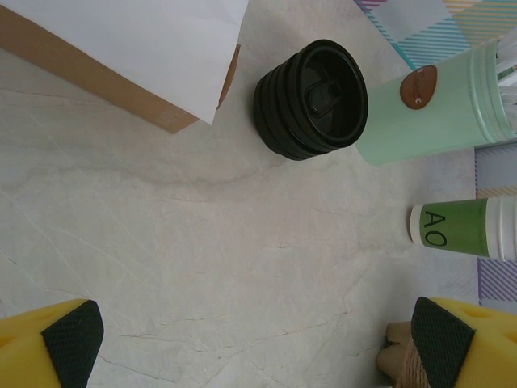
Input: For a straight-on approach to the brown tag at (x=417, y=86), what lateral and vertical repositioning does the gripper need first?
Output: Right by 7.1 in, up by 1.1 in.
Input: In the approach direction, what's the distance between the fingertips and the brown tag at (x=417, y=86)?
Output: Approx. 11.7 in.
